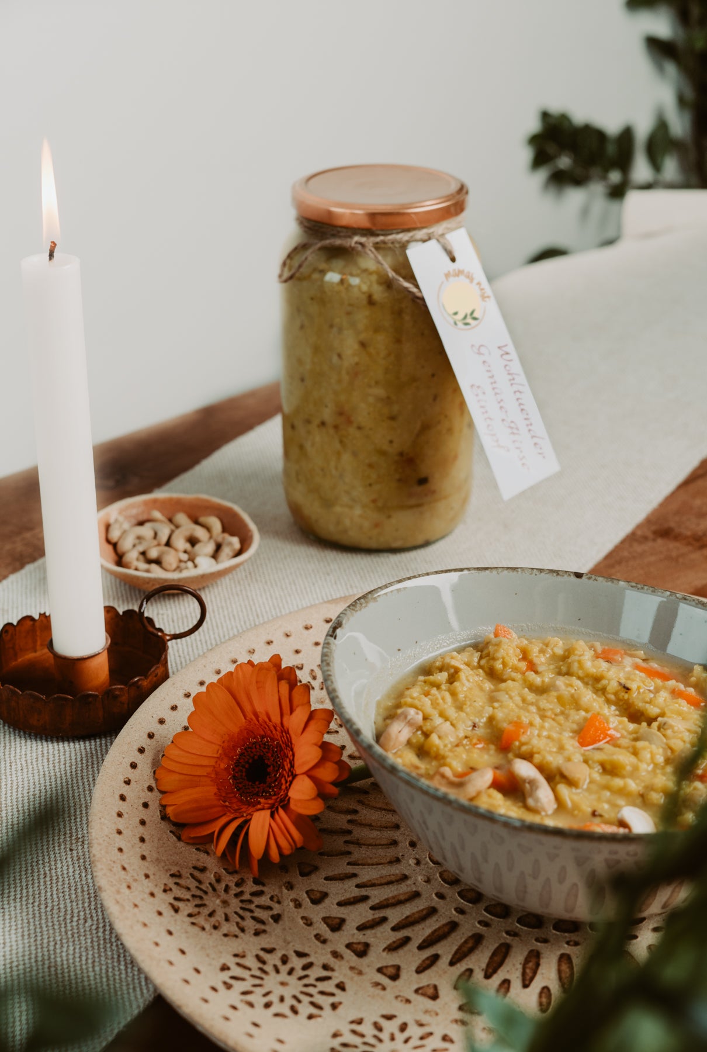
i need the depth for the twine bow The twine bow sits about 26.6 inches away.
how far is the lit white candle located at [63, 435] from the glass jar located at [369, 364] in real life About 7.3 inches.
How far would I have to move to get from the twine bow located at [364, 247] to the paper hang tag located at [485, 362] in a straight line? 3.2 inches or so.
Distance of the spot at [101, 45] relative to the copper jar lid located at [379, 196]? It comes to 7.5 inches.
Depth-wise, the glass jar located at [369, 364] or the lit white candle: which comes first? Going with the lit white candle.
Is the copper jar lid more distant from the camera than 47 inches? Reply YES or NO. NO
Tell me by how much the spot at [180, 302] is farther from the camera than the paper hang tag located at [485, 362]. 7.4 inches behind.
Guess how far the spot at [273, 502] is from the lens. About 31.6 inches.
